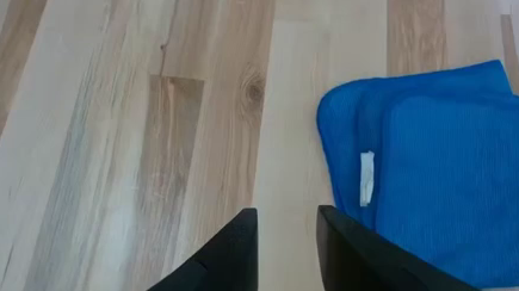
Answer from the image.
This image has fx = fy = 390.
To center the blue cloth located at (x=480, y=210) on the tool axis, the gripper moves 13.6 centimeters to the right and 6.0 centimeters down.
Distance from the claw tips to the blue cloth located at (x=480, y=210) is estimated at 19.2 centimeters.
